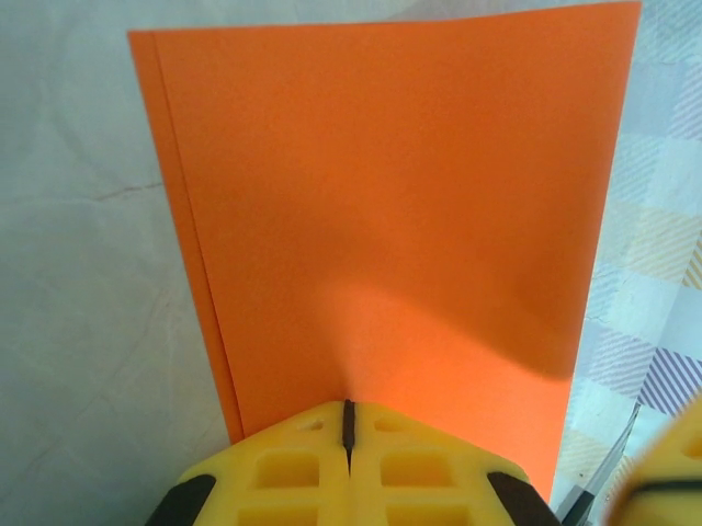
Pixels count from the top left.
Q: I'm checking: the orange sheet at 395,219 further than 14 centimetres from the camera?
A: no
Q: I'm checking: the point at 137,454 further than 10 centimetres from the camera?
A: no
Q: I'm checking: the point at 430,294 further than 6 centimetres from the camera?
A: yes
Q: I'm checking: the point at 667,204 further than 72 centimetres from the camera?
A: no
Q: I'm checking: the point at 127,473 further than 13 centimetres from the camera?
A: no
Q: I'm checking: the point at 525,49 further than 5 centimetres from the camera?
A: yes
